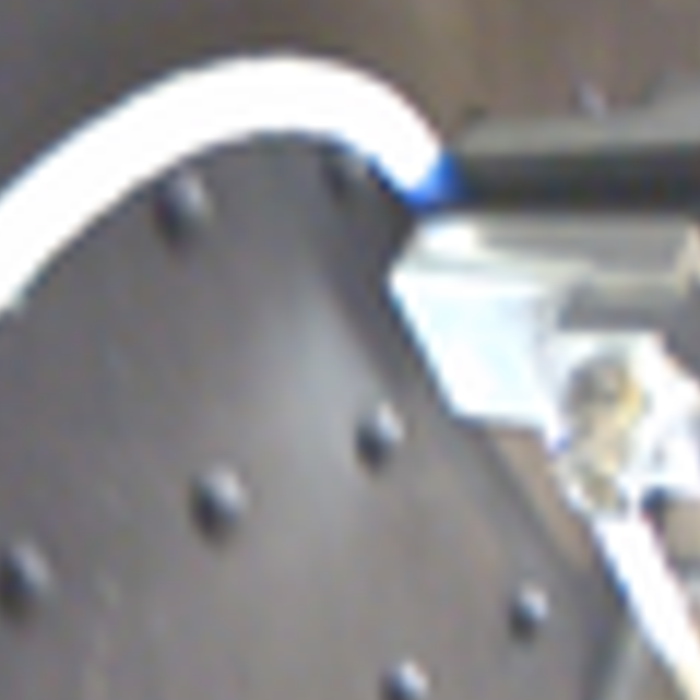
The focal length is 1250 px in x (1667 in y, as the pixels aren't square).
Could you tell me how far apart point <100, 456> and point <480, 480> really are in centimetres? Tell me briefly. My estimate is 5.9 centimetres.
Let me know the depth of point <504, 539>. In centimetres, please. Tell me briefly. Around 17.1 centimetres.
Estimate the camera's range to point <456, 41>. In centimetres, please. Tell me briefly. 16.5 centimetres.
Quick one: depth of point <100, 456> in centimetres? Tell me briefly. Somewhere near 12.8 centimetres.
